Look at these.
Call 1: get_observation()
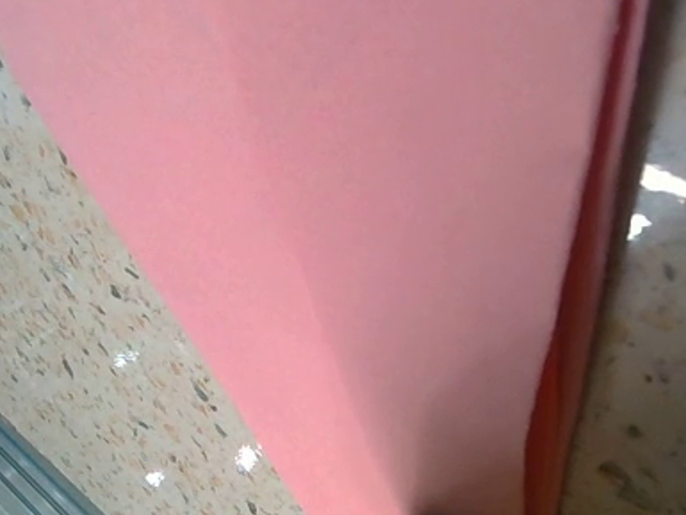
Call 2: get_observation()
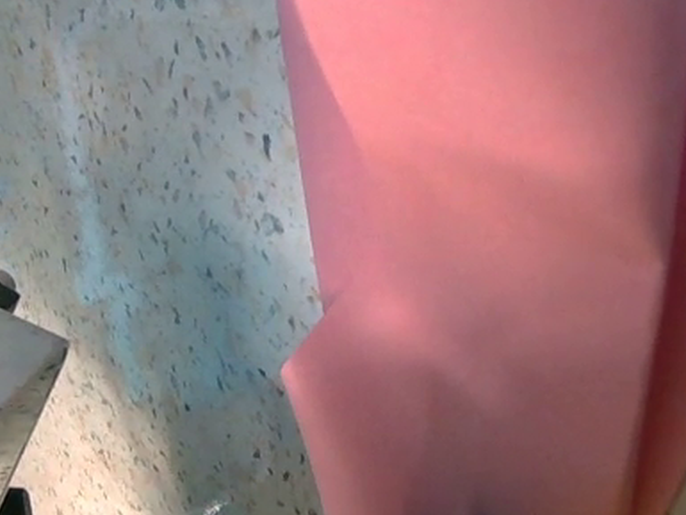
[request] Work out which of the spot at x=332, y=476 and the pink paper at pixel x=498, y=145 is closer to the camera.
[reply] The pink paper at pixel x=498, y=145
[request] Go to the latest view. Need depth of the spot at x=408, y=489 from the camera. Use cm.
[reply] 9.3 cm
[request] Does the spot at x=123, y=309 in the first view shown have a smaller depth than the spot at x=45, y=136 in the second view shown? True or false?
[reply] True
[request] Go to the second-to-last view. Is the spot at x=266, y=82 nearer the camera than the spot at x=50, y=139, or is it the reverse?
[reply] The spot at x=266, y=82
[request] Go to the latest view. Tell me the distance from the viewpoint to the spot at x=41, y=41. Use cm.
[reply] 16.2 cm
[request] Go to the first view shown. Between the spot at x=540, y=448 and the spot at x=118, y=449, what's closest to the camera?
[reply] The spot at x=540, y=448
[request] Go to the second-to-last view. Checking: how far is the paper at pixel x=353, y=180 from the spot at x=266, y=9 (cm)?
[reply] 1.7 cm
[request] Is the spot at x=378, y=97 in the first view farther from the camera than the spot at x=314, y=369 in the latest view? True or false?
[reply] False
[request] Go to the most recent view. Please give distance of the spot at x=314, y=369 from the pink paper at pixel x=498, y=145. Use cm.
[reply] 5.0 cm
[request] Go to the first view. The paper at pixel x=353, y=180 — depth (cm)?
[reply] 6.9 cm
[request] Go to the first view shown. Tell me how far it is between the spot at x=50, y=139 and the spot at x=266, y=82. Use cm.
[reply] 5.8 cm
